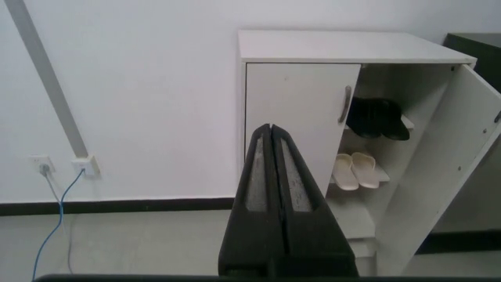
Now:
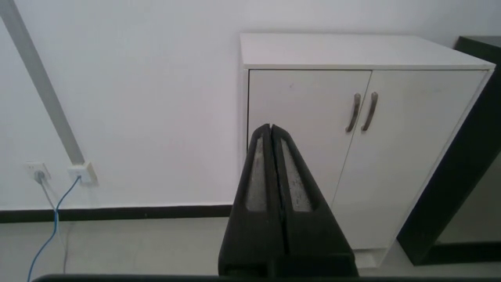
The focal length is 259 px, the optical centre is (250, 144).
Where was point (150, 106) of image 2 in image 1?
[152, 100]
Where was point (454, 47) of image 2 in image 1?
[442, 43]
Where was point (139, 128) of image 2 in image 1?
[141, 122]
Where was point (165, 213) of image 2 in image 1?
[166, 206]
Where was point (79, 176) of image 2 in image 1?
[83, 169]
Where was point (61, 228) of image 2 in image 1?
[65, 220]
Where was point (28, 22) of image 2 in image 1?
[36, 19]
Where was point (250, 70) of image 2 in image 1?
[247, 63]
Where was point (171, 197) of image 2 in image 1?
[171, 189]
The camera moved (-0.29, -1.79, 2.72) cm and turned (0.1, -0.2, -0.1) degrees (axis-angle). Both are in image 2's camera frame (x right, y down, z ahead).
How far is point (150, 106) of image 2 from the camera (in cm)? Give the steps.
In image 1: (152, 100)
Lens distortion: small
Without the rotation = (152, 100) rotated by (-0.1, 0.2, 0.1) degrees = (153, 100)
Shift in y = 100 − 106 = -6 px, too small to triangulate
Depth ≈ 66.0 cm
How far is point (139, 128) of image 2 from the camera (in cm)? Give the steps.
In image 1: (141, 122)
Lens distortion: small
Without the rotation = (141, 122) rotated by (-0.1, 0.2, 0.1) degrees = (142, 122)
Shift in y = 122 − 128 = -6 px, too small to triangulate
Depth ≈ 69.3 cm
